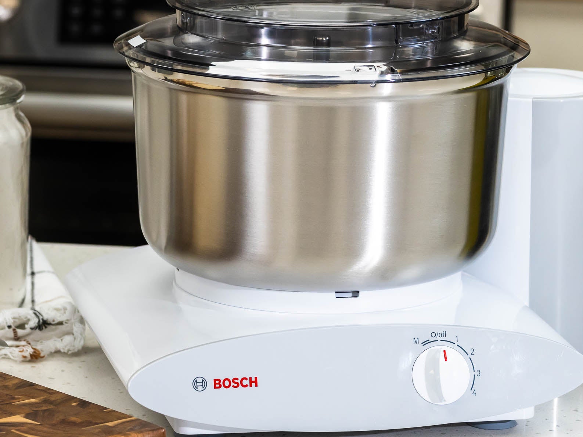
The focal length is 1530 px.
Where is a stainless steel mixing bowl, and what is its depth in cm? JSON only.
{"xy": [317, 170], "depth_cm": 95.8}
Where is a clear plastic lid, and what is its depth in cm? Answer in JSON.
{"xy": [320, 32], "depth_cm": 97.9}
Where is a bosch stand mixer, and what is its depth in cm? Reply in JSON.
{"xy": [353, 215], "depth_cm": 96.9}
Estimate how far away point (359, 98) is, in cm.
94.7
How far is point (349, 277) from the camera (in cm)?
98.4
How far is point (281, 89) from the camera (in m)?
0.94
